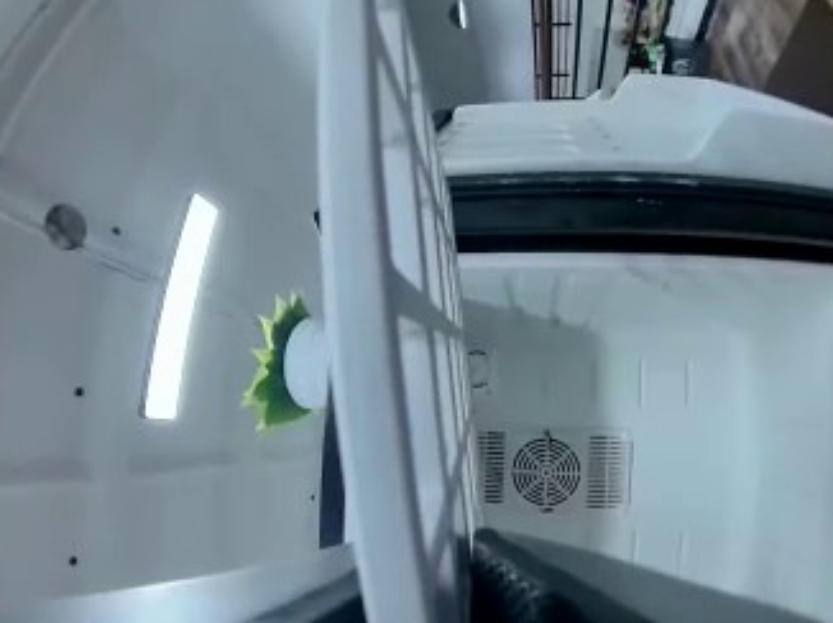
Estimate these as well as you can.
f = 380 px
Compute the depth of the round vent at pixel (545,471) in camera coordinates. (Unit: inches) 17.3 in.
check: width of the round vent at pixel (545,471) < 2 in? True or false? false
